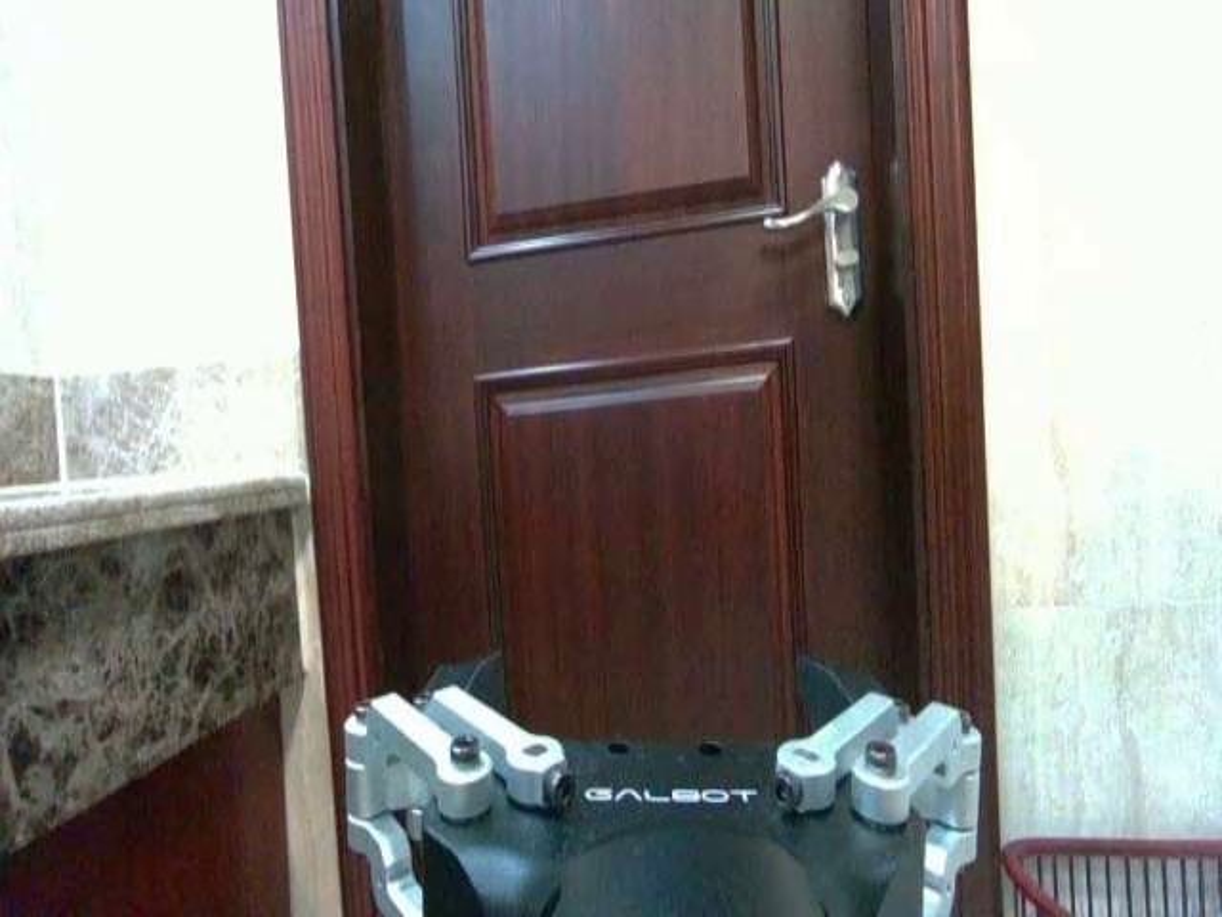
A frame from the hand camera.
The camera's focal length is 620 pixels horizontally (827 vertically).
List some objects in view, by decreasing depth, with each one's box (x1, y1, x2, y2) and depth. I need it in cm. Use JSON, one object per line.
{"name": "brown wooden door", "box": [348, 0, 916, 737], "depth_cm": 88.9}
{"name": "silver door handle", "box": [764, 162, 863, 317], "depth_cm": 80.3}
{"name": "marble countertop", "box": [0, 480, 304, 864], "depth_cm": 64.0}
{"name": "marble countertop", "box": [0, 474, 309, 560], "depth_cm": 48.6}

